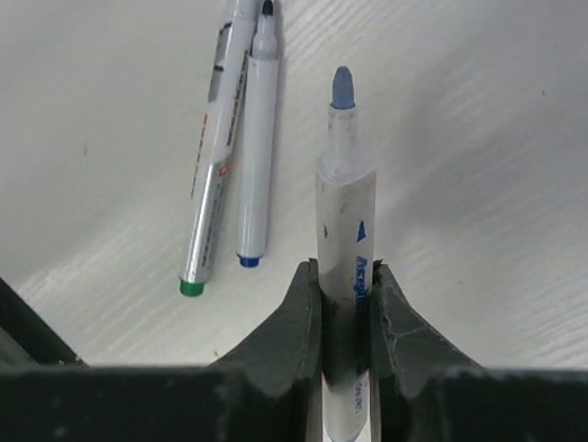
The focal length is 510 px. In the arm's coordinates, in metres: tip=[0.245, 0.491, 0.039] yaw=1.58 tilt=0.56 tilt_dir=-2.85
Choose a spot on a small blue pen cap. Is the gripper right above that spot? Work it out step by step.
Small blue pen cap: pixel (344, 83)
Spot straight below the gripper: (363, 236)
Offset right in the image ≈ 0.006 m, after correcting for the viewing angle (in raw pixels, the point is left of the landing spot)
Offset up in the image ≈ 0.057 m
Image right, in the arm's axes = (cos(yaw), sin(yaw)) = (cos(1.58), sin(1.58)) = (-0.009, 1.000)
Image up, in the arm's axes = (-sin(yaw), cos(yaw)) = (-1.000, -0.009)
Move = offset right * image right + offset up * image up = 0.006 * (-0.009, 1.000) + 0.057 * (-1.000, -0.009) = (-0.057, 0.005) m
Target = tip + move = (0.245, 0.491) + (-0.057, 0.005) = (0.188, 0.496) m
Length of the move = sqrt((-0.057)^2 + 0.005^2) = 0.057 m
Lined up (within 0.02 m)? 0.057 >= 0.02, so no
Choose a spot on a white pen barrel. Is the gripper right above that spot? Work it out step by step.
White pen barrel: pixel (261, 83)
Spot straight below the gripper: (363, 236)
Offset right in the image ≈ -0.032 m
Offset up in the image ≈ 0.050 m
Image right, in the arm's axes = (cos(yaw), sin(yaw)) = (cos(1.58), sin(1.58)) = (-0.009, 1.000)
Image up, in the arm's axes = (-sin(yaw), cos(yaw)) = (-1.000, -0.009)
Move = offset right * image right + offset up * image up = -0.032 * (-0.009, 1.000) + 0.050 * (-1.000, -0.009) = (-0.050, -0.032) m
Target = tip + move = (0.245, 0.491) + (-0.050, -0.032) = (0.195, 0.459) m
Length of the move = sqrt((-0.050)^2 + (-0.032)^2) = 0.059 m
Lined up (within 0.02 m)? 0.059 >= 0.02, so no
